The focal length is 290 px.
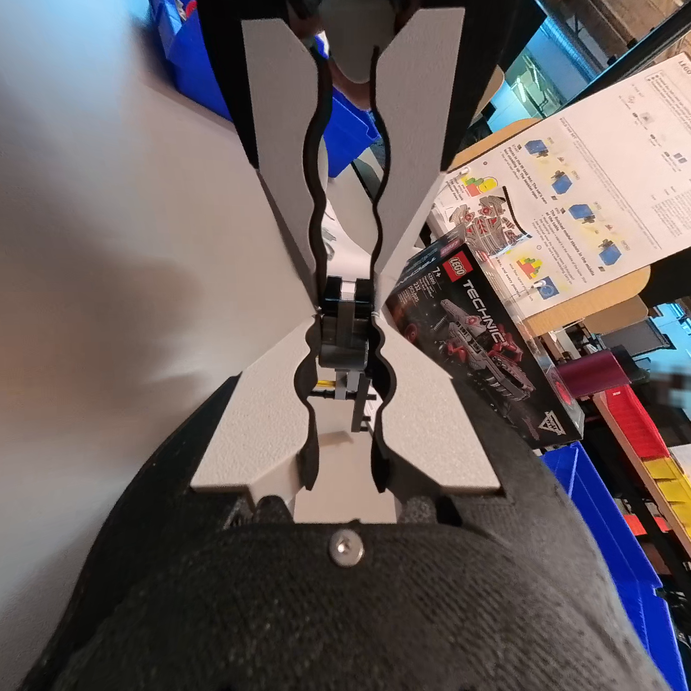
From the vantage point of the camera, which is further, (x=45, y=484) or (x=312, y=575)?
(x=45, y=484)

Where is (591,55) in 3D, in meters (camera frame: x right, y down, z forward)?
(3.804, -4.483, 4.483)

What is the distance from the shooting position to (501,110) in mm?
4801

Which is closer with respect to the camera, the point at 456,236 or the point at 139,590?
the point at 139,590

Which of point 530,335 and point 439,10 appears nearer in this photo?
point 439,10

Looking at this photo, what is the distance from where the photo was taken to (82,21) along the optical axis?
0.288m

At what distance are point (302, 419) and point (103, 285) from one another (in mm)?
201

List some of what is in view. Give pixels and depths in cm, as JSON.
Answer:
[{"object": "printed instruction sheet", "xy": [579, 187], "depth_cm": 45.0}, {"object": "maroon cylinder", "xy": [594, 374], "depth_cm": 45.5}, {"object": "dark lego box", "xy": [486, 336], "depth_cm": 36.5}, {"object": "assembly", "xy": [342, 340], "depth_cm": 13.9}]

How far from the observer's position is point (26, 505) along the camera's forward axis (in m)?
0.132

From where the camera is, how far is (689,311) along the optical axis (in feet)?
15.839

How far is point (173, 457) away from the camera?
6.8cm

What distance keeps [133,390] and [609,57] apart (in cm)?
733.4

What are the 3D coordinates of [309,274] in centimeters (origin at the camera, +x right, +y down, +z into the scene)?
(-1.7, -3.3, 13.5)

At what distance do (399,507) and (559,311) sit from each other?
1.243 ft

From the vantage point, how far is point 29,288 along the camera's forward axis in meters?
0.168

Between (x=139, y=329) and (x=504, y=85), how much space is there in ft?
23.218

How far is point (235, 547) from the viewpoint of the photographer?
49 millimetres

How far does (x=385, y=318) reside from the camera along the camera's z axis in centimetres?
43.1
